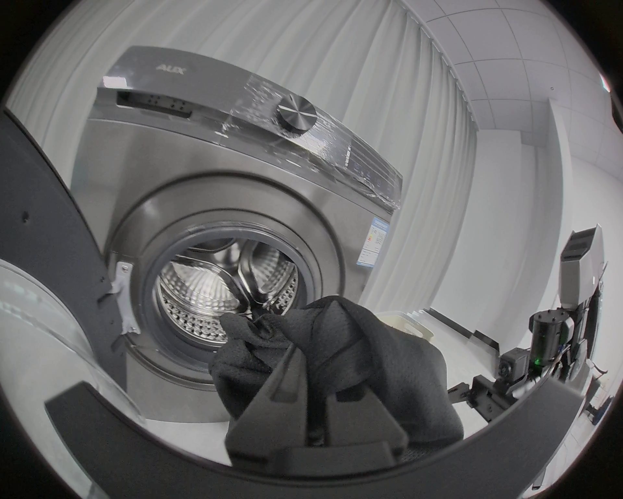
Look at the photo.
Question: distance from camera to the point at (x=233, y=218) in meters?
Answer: 0.23 m.

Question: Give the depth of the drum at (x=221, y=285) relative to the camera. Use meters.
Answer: 0.53 m.

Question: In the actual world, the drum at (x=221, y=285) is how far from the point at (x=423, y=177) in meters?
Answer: 1.43 m.

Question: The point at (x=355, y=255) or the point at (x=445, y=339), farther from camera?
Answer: The point at (x=445, y=339).

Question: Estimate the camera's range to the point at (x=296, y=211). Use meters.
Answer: 0.27 m.

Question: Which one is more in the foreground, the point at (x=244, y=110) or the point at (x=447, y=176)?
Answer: The point at (x=244, y=110).

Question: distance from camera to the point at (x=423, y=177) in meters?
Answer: 1.06 m.

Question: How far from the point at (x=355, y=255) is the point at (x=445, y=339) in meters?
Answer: 2.03 m.

